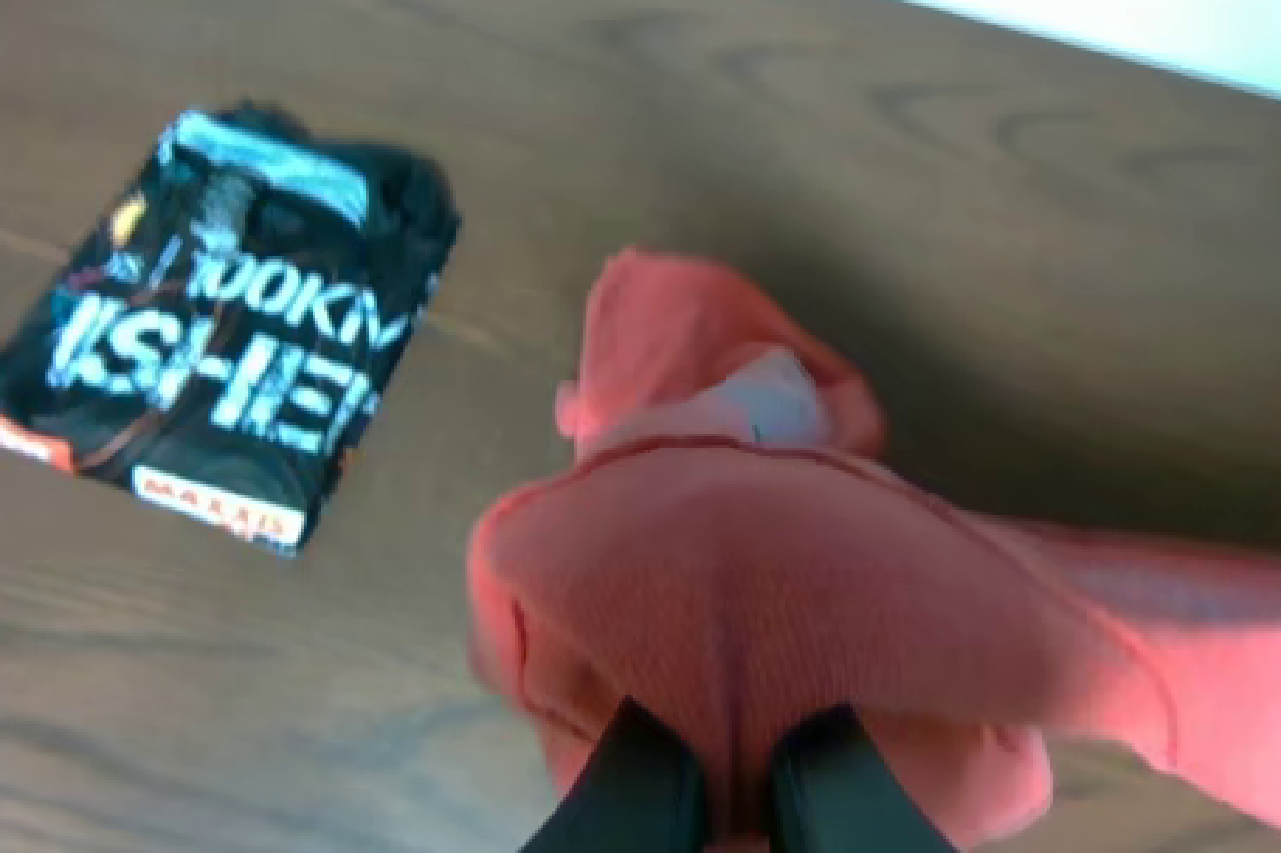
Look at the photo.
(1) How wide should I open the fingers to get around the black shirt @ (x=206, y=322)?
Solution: 18.9 cm.
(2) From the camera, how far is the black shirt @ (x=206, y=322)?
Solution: 47.7 cm.
